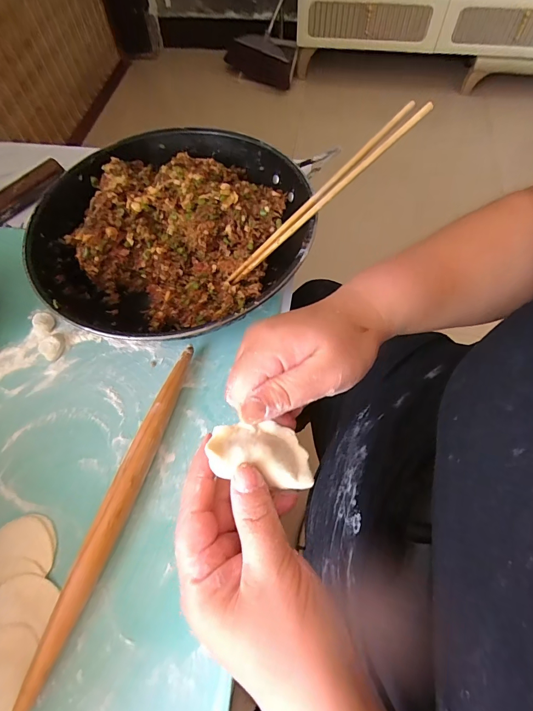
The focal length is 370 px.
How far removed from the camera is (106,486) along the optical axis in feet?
1.175

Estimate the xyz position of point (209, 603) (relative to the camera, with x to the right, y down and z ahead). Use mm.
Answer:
(-25, 110, 161)

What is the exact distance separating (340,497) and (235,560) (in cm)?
15.2

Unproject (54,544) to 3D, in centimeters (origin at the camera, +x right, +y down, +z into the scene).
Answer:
(-19.5, 17.3, 33.4)

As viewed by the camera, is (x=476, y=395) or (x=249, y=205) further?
(x=249, y=205)

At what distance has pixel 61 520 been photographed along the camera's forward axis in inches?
13.57

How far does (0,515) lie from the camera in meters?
0.348

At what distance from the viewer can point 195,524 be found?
7.00 inches

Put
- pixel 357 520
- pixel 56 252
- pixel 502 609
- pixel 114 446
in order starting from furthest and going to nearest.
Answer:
pixel 56 252, pixel 114 446, pixel 357 520, pixel 502 609

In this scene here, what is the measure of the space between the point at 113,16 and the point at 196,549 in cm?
259.8

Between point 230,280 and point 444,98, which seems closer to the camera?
point 230,280

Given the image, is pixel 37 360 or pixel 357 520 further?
pixel 37 360

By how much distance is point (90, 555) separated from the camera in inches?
12.19

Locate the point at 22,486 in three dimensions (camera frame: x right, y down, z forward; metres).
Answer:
(-0.241, 0.130, 0.360)

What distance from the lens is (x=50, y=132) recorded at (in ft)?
4.834

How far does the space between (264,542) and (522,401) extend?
0.133m

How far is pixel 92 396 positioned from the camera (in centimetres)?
40.2

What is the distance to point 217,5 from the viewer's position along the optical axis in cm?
182.4

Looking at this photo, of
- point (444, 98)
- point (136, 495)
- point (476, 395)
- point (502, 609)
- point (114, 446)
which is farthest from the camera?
point (444, 98)

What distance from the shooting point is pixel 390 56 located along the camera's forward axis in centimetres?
162.3

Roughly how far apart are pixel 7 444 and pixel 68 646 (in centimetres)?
19.8

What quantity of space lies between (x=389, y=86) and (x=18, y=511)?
206.7cm

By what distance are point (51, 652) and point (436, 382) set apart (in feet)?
1.263
